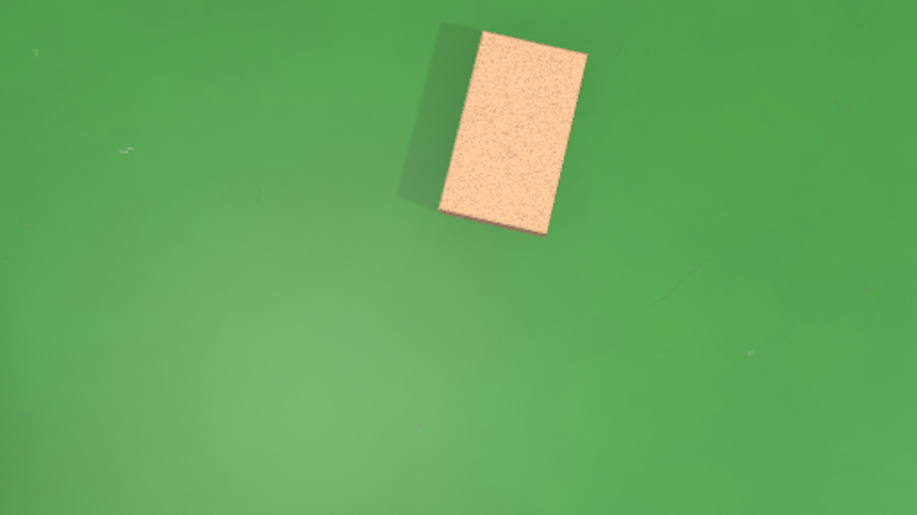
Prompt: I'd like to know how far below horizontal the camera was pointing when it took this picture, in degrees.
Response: 83°

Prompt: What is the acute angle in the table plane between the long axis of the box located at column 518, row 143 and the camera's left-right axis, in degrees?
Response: 76°

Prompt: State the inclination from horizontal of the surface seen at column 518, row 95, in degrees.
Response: 0°

